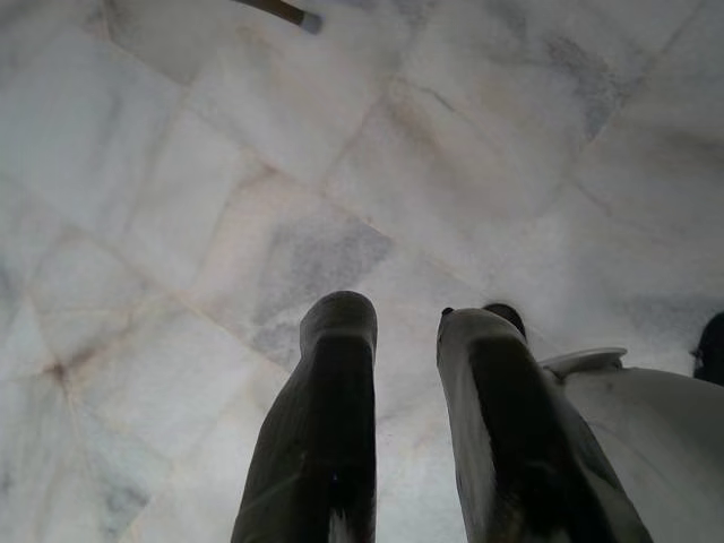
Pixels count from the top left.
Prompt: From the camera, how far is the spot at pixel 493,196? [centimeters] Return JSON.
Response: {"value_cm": 61.9}

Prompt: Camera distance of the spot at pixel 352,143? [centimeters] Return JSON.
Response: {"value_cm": 65.9}

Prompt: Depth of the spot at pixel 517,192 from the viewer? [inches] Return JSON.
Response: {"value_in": 24.2}

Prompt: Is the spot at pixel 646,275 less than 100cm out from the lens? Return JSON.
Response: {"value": true}

